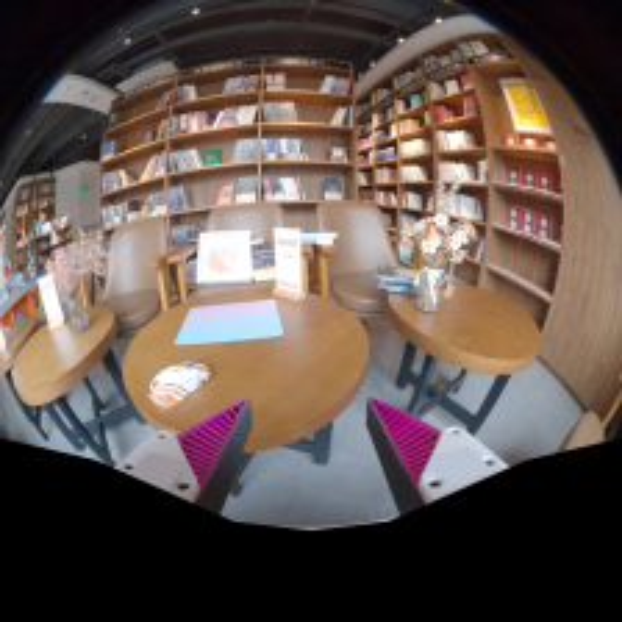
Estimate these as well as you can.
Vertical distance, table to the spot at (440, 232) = 24.0 cm
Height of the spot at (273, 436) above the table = 0.0 cm
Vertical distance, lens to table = 29.1 cm
